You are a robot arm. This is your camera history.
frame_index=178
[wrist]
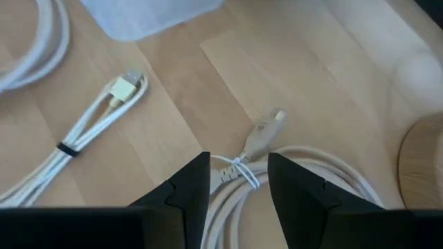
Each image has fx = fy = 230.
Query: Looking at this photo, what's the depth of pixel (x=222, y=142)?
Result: about 184 mm
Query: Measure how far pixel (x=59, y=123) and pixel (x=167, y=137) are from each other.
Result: about 85 mm
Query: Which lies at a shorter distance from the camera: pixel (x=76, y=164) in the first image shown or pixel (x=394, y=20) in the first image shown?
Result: pixel (x=76, y=164) in the first image shown
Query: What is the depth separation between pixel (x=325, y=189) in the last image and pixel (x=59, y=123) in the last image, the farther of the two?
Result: about 105 mm
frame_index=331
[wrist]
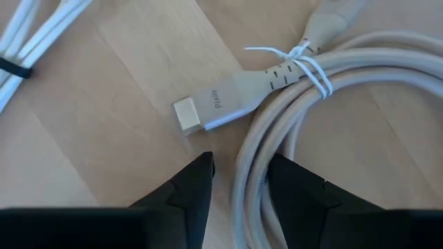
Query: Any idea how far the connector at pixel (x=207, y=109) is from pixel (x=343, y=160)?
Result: about 69 mm
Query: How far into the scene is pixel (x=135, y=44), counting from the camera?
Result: about 101 mm
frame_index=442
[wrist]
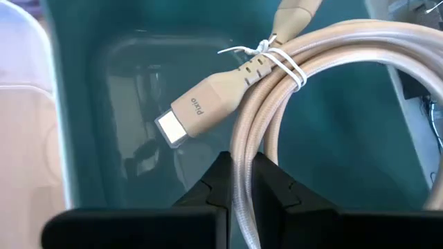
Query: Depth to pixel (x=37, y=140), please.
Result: about 156 mm
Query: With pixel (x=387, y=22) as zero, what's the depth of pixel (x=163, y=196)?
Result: about 83 mm
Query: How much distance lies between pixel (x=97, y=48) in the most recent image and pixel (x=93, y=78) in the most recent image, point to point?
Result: about 24 mm
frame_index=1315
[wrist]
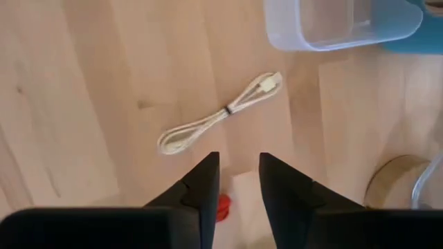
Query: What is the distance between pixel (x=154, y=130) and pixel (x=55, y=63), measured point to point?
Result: about 123 mm
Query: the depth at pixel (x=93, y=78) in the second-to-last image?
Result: about 169 mm
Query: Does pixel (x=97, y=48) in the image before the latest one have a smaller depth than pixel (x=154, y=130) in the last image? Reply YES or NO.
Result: YES
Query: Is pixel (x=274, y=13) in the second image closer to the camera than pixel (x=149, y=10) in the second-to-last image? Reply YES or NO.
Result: YES
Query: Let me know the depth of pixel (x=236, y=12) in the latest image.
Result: about 262 mm
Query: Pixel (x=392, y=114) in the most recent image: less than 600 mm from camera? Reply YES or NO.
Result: YES
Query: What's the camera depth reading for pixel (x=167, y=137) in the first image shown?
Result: about 180 mm
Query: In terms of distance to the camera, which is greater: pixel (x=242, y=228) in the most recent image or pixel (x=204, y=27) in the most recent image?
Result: pixel (x=242, y=228) in the most recent image
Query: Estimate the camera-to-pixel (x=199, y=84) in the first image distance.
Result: about 196 mm
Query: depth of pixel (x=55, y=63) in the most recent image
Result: about 235 mm
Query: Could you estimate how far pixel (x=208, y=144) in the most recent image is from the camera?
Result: about 288 mm
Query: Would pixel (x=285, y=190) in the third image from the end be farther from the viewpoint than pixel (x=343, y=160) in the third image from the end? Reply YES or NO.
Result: NO
